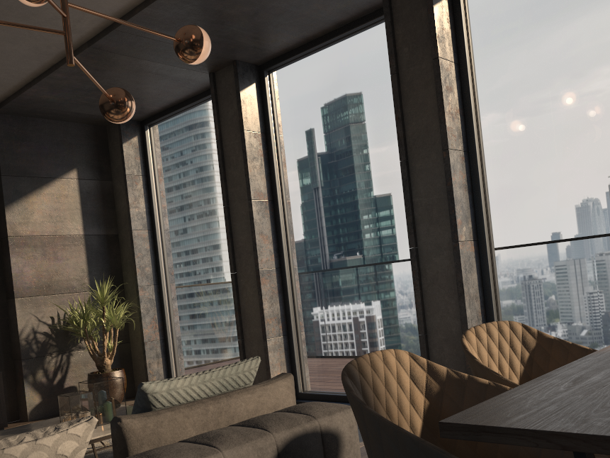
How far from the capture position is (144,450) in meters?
1.90

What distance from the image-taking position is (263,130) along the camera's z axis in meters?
5.62

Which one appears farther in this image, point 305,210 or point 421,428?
point 305,210

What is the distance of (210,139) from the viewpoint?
6238 millimetres

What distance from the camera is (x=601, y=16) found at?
378 centimetres

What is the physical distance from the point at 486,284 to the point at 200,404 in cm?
266

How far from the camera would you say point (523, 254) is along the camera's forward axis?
13.4 feet

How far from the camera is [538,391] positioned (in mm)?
1252

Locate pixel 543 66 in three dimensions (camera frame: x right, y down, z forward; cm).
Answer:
(148, -100, 401)

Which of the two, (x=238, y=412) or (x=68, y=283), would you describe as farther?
(x=68, y=283)

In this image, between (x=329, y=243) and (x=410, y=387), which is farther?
(x=329, y=243)

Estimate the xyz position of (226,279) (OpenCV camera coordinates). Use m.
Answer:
(-0.77, 0.50, 6.11)

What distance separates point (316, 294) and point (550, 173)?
2.16 meters

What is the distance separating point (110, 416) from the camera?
373cm

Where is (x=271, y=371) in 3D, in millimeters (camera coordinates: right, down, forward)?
(-286, 1218, 5288)

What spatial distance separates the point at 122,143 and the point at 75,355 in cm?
229

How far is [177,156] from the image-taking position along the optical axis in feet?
21.7

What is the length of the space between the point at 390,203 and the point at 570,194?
133cm

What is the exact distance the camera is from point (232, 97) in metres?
5.60

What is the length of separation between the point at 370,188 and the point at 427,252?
2.86 feet

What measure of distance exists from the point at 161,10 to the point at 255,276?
2219mm

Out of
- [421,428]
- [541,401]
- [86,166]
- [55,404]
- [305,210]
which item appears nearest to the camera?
[541,401]

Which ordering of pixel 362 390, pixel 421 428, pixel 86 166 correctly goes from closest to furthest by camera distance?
pixel 362 390 < pixel 421 428 < pixel 86 166
